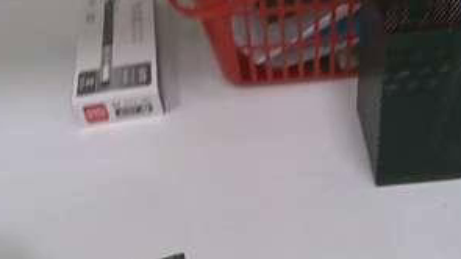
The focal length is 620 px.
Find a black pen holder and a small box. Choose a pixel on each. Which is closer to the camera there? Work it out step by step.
Black pen holder: at (443, 81), depth ≈ 31.7 cm
Small box: at (117, 53), depth ≈ 43.5 cm
Depths: 31.7 < 43.5
Closer: black pen holder
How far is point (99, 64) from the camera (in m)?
0.43
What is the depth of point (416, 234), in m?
0.34
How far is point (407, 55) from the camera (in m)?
0.30
